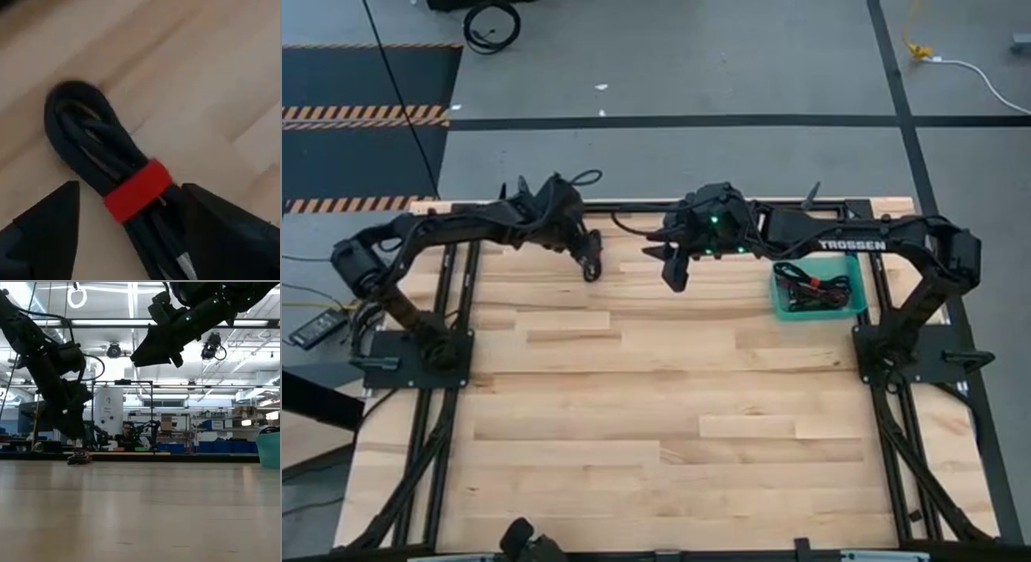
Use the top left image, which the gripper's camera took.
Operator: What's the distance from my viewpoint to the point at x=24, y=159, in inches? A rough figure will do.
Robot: 6 in.
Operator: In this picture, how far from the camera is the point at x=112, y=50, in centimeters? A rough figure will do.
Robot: 18 cm.
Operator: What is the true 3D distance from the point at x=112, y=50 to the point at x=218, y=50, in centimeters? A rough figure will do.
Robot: 6 cm.
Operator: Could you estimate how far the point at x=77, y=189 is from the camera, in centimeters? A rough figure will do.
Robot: 10 cm.
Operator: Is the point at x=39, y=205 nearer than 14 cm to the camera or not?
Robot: Yes.
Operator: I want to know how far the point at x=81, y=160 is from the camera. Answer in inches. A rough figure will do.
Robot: 6 in.
